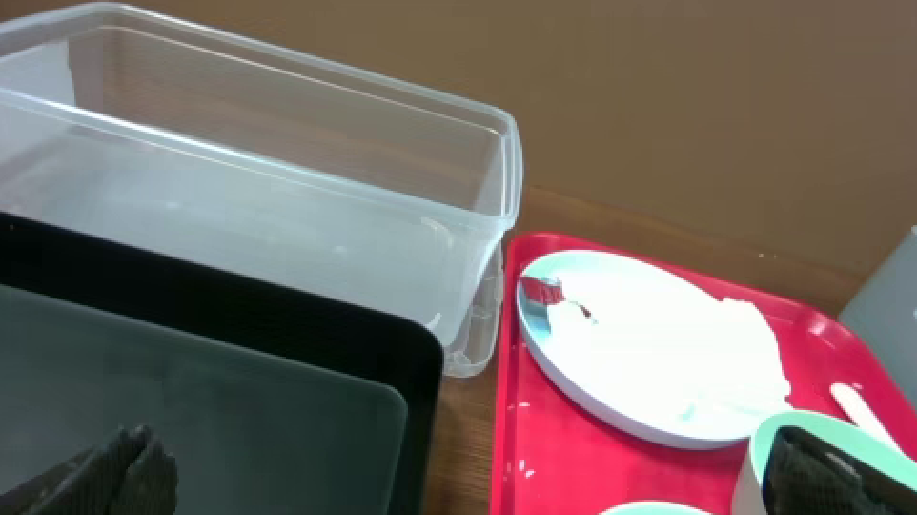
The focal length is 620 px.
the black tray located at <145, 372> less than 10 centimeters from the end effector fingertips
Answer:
Nope
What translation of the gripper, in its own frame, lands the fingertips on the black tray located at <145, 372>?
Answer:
Left by 15.8 centimeters / down by 11.9 centimeters / forward by 17.1 centimeters
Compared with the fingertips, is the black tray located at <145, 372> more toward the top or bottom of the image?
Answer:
Top
